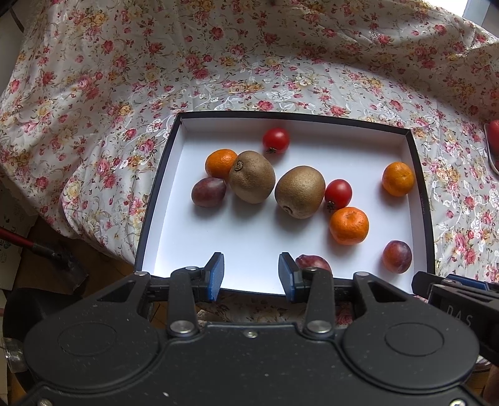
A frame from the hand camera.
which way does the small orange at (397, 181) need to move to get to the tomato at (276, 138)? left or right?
left
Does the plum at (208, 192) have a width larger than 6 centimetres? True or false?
false
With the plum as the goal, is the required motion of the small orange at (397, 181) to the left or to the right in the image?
left
